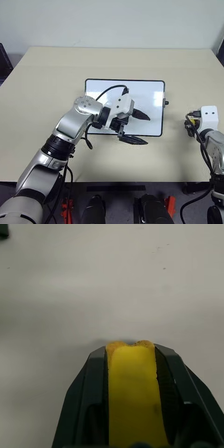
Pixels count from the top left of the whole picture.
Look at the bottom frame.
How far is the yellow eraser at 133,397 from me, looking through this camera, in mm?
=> 89
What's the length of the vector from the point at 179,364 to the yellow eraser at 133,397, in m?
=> 0.029
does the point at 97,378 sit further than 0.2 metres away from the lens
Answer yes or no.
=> no
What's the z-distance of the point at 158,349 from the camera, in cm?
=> 9.1
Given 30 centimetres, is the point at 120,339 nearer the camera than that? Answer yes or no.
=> yes
